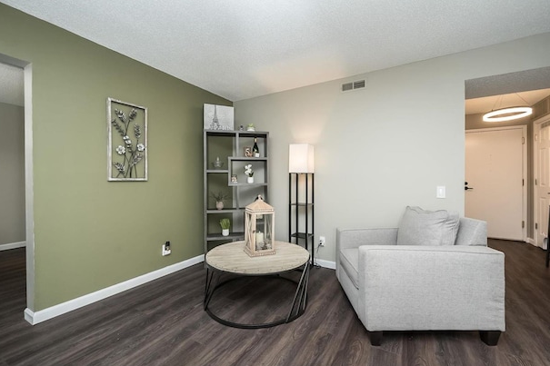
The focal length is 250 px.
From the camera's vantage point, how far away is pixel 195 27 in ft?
6.86

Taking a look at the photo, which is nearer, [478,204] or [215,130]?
[215,130]

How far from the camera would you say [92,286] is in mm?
2388

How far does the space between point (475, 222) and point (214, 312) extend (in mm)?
2297

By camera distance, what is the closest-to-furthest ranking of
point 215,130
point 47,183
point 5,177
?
point 47,183 < point 215,130 < point 5,177

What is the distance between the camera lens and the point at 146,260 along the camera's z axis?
286cm

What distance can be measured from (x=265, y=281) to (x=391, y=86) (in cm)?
264

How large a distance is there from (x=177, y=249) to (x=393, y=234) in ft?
8.46

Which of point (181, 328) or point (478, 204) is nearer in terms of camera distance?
point (181, 328)

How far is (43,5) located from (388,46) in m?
2.85

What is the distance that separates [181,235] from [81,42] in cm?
227

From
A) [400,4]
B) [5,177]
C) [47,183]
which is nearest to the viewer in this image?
[400,4]

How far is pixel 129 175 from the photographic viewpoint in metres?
2.66

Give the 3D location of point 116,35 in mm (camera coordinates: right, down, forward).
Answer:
(-1421, -1328, 2239)

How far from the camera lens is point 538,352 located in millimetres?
1597

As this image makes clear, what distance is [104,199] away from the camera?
247cm

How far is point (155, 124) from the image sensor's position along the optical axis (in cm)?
292

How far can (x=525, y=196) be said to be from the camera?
4310 millimetres

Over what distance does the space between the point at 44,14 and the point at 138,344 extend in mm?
2601

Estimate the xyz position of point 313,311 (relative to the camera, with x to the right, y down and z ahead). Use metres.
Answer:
(0.34, 1.12, 2.17)

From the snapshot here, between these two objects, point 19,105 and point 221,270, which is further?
point 19,105

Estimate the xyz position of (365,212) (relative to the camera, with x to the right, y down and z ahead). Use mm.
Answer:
(1101, 349, 2960)

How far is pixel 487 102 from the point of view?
4078 mm
